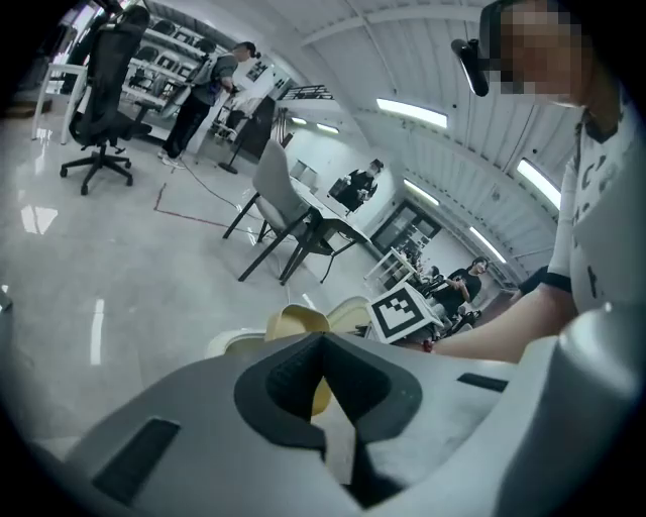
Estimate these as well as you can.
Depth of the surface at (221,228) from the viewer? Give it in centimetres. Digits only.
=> 116.0
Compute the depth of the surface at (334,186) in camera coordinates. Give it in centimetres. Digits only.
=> 430.6
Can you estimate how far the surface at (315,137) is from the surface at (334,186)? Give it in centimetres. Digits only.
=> 226.3
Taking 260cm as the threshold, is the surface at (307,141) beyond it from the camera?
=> Yes
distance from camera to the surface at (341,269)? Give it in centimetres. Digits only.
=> 237.1
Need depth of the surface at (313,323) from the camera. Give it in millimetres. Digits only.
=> 286
